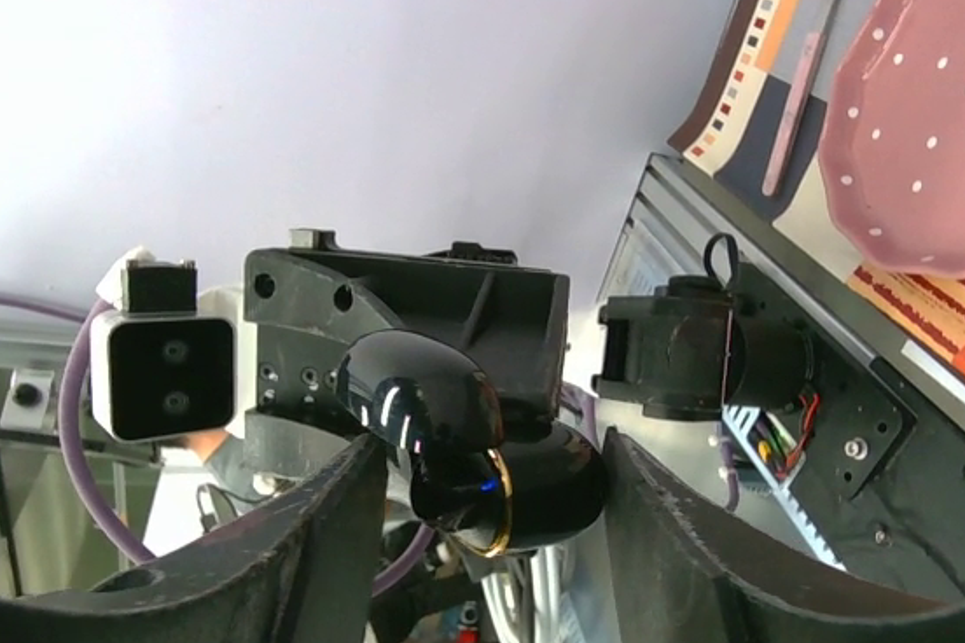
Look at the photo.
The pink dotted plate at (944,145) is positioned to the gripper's right.
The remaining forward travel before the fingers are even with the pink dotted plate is 25.0 centimetres.
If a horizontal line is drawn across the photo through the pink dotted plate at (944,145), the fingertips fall below it.
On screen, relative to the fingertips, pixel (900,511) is lower.
